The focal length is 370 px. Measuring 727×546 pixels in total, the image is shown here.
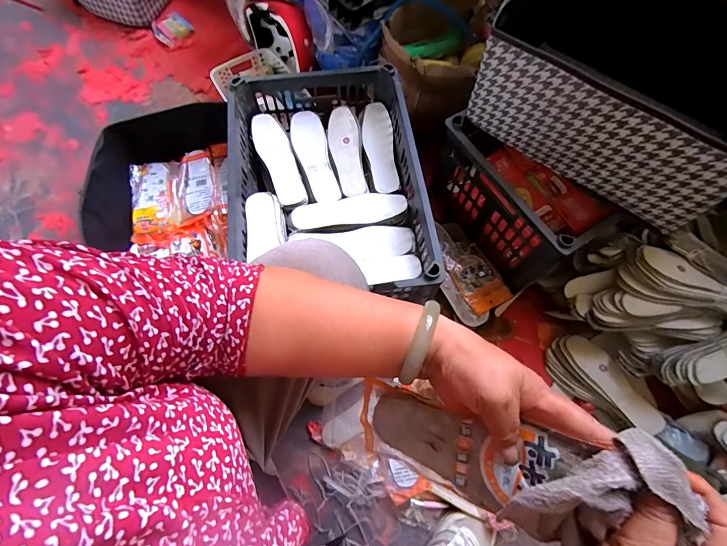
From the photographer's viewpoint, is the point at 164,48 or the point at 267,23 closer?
the point at 267,23

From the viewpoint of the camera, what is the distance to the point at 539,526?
0.831 ft

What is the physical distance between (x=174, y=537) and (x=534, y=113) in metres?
0.677

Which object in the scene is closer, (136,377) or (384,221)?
(136,377)

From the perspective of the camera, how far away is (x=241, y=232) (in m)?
0.644

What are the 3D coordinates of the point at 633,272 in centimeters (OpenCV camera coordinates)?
(51.3, 0.0, 69.3)

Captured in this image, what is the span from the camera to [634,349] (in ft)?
2.396

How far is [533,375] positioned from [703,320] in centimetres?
65.5

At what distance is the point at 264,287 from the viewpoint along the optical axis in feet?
1.009

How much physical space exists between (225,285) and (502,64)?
0.544m

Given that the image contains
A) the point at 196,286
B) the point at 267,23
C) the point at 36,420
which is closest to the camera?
the point at 36,420

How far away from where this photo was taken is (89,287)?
0.204 metres

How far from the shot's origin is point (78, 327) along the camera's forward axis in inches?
7.50

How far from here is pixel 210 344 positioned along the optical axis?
28.7 cm

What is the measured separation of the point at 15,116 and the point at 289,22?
924mm

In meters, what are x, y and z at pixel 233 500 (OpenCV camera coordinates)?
(-0.088, 0.154, 0.248)

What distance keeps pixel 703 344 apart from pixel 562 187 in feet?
1.402

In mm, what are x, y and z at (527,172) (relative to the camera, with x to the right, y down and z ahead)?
(402, -245, 895)

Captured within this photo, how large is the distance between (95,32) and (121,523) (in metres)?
1.656

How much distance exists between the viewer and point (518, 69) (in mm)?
561

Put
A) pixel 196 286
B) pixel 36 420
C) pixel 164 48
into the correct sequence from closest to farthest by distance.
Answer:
pixel 36 420
pixel 196 286
pixel 164 48

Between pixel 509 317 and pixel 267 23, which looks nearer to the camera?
pixel 509 317

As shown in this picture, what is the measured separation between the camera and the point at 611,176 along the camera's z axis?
587 mm
